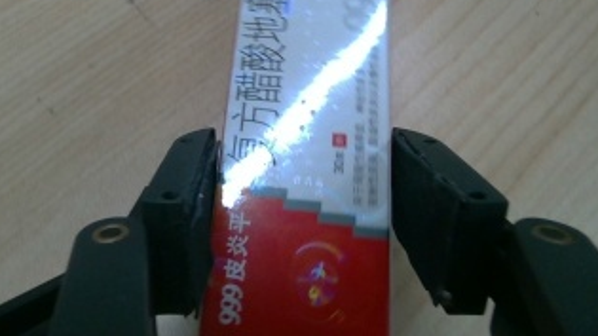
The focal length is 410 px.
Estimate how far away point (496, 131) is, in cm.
12.0
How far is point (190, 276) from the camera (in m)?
0.074
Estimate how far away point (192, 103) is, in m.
0.126
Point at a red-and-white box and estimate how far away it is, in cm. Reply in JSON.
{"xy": [304, 196], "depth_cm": 8.8}
